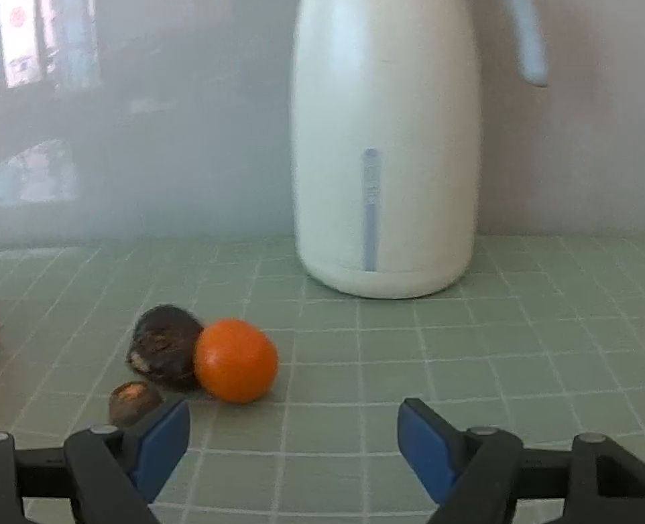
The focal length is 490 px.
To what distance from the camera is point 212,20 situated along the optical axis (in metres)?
0.40

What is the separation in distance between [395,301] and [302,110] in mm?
143

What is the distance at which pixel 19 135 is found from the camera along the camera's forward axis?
0.44 meters

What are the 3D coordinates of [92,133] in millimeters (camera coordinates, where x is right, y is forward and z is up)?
(-223, 442, 129)

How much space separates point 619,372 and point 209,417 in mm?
239

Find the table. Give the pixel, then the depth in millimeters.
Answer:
[574,371], 264 millimeters

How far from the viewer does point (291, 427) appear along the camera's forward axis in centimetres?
23.8

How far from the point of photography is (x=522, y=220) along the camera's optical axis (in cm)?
45.4

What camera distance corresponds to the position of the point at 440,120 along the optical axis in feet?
0.97

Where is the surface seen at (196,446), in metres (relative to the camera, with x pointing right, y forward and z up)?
(-0.061, 0.226, -0.089)

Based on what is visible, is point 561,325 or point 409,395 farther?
point 561,325

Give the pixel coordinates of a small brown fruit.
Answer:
(132, 403)

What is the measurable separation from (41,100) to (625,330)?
21.62 inches

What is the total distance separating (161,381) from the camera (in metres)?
0.26

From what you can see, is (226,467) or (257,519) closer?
(257,519)

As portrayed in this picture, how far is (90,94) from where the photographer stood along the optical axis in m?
0.43

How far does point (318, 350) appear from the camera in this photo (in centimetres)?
29.5

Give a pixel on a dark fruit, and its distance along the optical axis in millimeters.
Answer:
[165, 348], 257 millimeters

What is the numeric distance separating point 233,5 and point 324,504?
38.9cm

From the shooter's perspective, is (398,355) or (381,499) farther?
(398,355)
